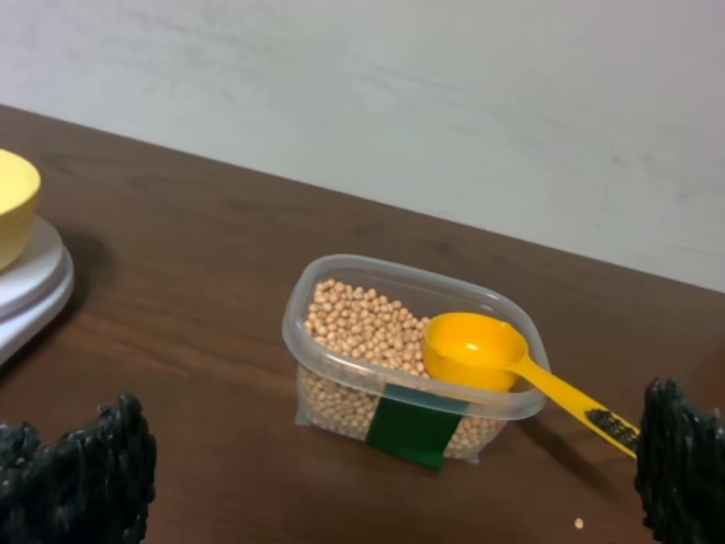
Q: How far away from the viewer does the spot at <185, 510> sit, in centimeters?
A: 24.4 cm
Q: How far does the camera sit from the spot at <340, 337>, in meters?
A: 0.284 m
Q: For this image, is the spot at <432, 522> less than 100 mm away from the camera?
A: no
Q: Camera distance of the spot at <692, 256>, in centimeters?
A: 63.2 cm
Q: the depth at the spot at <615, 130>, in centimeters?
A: 55.8 cm
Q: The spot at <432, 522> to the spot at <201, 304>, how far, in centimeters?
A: 22.7 cm
